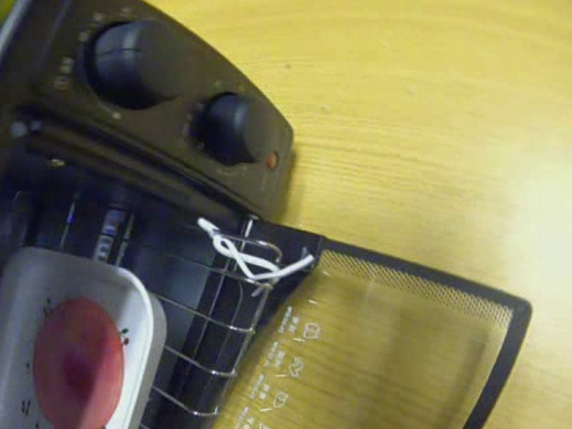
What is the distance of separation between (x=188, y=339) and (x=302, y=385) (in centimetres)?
7.3

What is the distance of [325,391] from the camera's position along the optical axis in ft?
0.747

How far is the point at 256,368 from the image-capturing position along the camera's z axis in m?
0.247

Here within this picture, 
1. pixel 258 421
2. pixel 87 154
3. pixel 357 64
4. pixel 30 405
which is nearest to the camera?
pixel 87 154

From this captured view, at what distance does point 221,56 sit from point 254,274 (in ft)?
0.390

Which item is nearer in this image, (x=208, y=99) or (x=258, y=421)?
(x=208, y=99)

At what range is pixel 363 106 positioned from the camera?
28.0 centimetres

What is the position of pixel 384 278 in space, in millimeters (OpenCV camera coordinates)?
(55, 35, 241)

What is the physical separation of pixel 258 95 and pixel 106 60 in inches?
4.10

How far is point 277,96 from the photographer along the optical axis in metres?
0.312

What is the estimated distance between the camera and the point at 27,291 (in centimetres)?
21.2

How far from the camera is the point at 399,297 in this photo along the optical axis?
23.4cm

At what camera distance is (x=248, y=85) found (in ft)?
0.724

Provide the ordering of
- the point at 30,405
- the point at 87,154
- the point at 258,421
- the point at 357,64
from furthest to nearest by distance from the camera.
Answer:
the point at 357,64 > the point at 258,421 > the point at 30,405 > the point at 87,154

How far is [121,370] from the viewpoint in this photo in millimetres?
172

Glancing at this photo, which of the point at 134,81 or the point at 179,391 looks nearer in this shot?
the point at 134,81

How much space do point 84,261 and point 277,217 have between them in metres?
0.127

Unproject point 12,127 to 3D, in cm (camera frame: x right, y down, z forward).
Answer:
(-7.6, -3.4, 11.2)

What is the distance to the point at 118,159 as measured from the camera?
15.4 centimetres

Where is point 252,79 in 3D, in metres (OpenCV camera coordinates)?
(-0.015, -0.117, 0.328)

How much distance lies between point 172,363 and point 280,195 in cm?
13.7

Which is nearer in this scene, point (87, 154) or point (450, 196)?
point (87, 154)

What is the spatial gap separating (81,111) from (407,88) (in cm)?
20.8
